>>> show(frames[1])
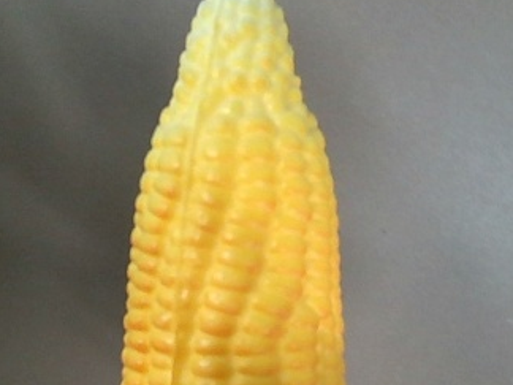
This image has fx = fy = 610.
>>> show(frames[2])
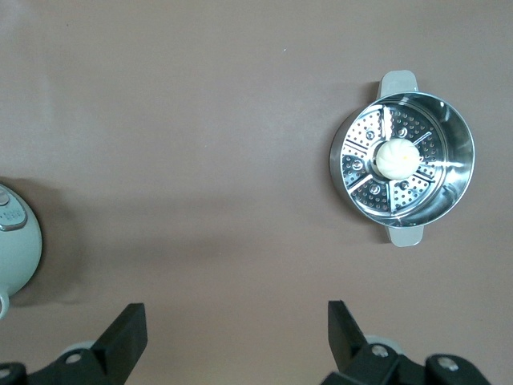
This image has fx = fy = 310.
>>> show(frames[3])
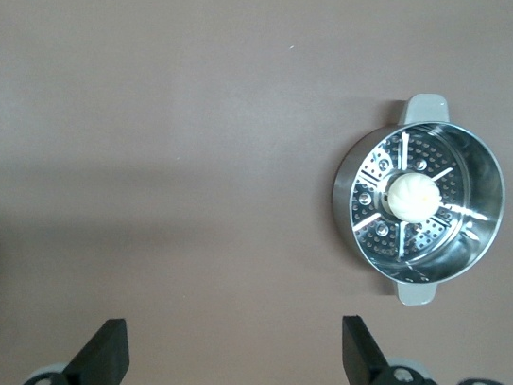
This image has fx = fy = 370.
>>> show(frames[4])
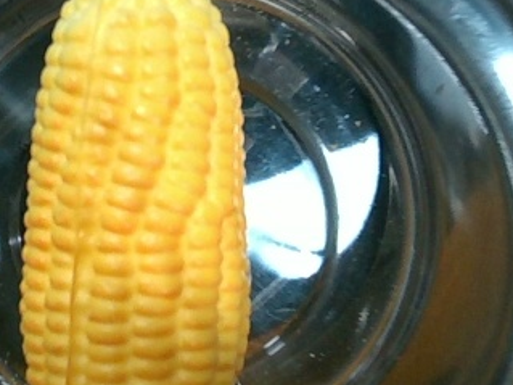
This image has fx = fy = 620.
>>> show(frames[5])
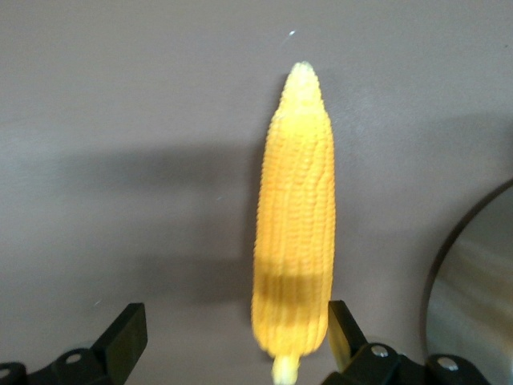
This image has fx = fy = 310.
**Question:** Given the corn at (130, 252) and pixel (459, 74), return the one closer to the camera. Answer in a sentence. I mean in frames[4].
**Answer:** Of the corn at (130, 252) and pixel (459, 74), the camera is closer to the corn at (130, 252).

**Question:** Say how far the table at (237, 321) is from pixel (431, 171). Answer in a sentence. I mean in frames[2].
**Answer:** Measured in 3D, the distance from the table at (237, 321) to pixel (431, 171) is 497 millimetres.

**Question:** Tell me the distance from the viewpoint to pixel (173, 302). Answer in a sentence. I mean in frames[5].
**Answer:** The camera sees pixel (173, 302) at a depth of 228 millimetres.

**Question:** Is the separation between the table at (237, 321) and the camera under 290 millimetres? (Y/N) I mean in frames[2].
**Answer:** N

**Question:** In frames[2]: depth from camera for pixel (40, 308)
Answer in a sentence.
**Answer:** The picture puts pixel (40, 308) at a depth of 633 millimetres.

